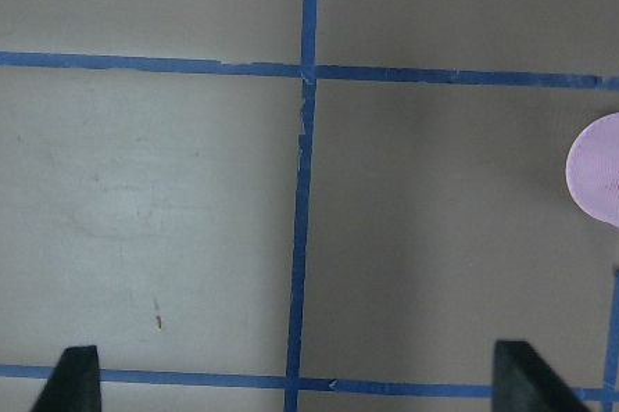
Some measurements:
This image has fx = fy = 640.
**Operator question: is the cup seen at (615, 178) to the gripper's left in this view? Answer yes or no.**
no

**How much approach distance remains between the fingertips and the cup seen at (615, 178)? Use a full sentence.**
Along the tool axis, the cup seen at (615, 178) sits beyond the tool tip by 24.7 centimetres.

